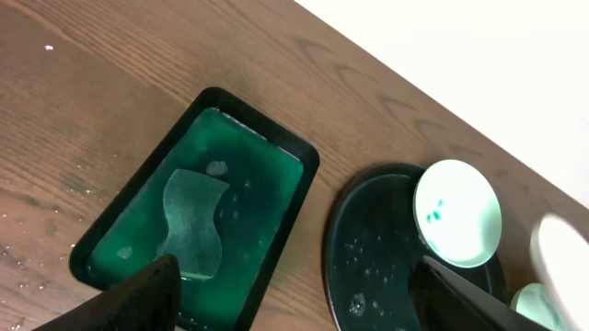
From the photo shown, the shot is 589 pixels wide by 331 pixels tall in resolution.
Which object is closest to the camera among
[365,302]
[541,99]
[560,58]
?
[365,302]

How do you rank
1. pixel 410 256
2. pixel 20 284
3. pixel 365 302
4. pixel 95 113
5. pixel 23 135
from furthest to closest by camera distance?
pixel 410 256
pixel 365 302
pixel 95 113
pixel 23 135
pixel 20 284

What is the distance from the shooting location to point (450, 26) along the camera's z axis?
21.30 inches

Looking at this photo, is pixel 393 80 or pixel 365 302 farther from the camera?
pixel 393 80

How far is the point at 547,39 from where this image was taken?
19.99 inches

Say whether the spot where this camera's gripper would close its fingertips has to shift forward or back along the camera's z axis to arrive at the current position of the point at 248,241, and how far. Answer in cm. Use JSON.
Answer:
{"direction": "forward", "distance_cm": 28.4}

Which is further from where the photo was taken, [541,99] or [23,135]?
[541,99]

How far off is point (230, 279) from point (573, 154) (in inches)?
30.95

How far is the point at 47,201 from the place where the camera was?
0.308m

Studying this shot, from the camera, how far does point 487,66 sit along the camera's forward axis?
57.6 cm

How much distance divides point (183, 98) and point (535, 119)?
701 mm

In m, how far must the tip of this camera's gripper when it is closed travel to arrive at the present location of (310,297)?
0.323

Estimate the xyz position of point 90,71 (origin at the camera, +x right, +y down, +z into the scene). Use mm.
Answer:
(-262, -121, 377)

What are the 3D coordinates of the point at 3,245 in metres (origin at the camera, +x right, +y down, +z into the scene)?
(-0.278, 0.075, 0.281)

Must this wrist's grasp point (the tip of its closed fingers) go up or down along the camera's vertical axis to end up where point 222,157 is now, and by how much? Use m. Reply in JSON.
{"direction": "up", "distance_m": 0.045}

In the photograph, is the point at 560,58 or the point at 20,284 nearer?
the point at 20,284

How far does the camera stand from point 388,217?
48.5 cm

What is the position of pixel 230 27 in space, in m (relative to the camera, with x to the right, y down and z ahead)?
(-0.111, -0.235, 0.502)

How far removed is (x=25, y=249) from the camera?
0.940 ft

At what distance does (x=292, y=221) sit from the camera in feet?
1.311

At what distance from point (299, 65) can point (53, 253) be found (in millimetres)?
437

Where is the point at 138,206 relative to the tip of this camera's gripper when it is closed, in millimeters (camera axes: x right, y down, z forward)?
(-180, 12, 245)

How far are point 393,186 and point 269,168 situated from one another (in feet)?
0.740

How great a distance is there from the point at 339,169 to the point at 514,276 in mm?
415

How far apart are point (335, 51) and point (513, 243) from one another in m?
0.529

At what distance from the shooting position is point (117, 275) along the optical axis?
307 millimetres

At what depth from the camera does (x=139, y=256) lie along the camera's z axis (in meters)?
0.322
